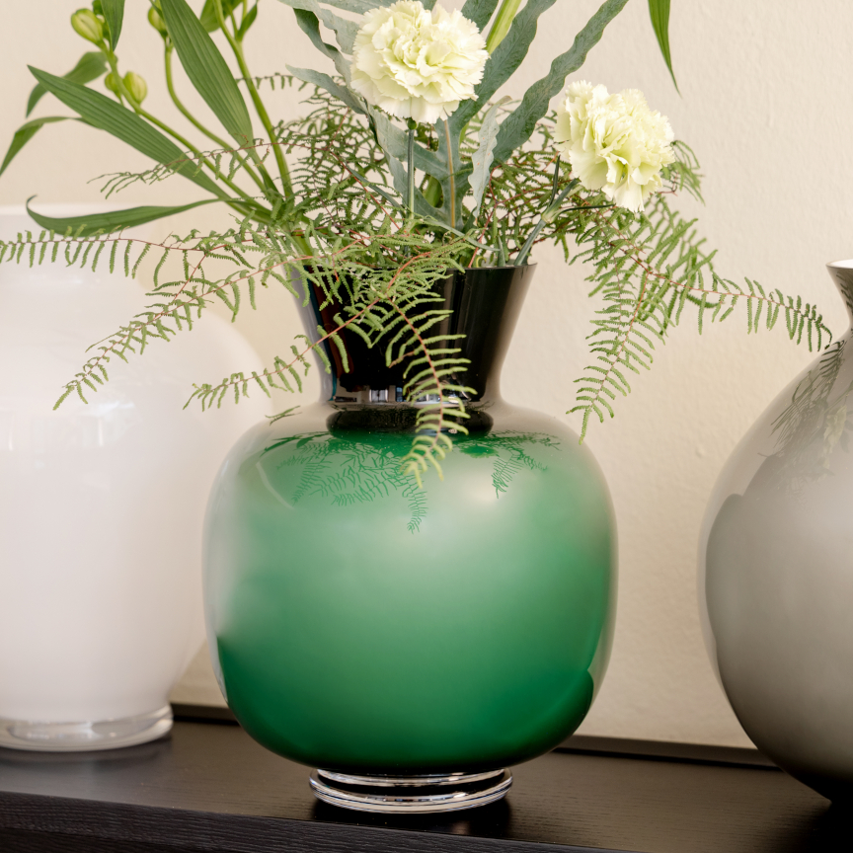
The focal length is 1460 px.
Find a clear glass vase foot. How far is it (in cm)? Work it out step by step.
Location: (411, 790)
Opposite edges: (312, 790), (507, 790)
Apparent size = 507 − 312 = 195 px
Physical size ≈ 9.8 cm
Depth = focal length × physical size ÷ apparent size = 1460 × 9.8 ÷ 195 = 73.4 cm
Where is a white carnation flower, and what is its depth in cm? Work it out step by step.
Location: (614, 142)
Opposite edges: (568, 88), (656, 191)
Apparent size = √((656 − 568)² + (191 − 88)²) = 135 px
Physical size ≈ 6.3 cm
Depth = focal length × physical size ÷ apparent size = 1460 × 6.3 ÷ 135 = 68.1 cm
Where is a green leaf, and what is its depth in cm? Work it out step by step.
Location: (124, 126)
Opposite edges: (30, 65), (223, 193)
Apparent size = √((223 − 30)² + (193 − 65)²) = 232 px
Physical size ≈ 12.4 cm
Depth = focal length × physical size ÷ apparent size = 1460 × 12.4 ÷ 232 = 78.0 cm
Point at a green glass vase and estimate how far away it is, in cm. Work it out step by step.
Location: (411, 579)
Opposite edges: (375, 808), (458, 274)
Apparent size = √((458 − 375)² + (808 − 274)²) = 540 px
Physical size ≈ 26.0 cm
Depth = focal length × physical size ÷ apparent size = 1460 × 26.0 ÷ 540 = 70.3 cm
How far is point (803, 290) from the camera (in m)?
0.883
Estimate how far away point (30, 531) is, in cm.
80.4
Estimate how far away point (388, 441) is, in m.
0.701
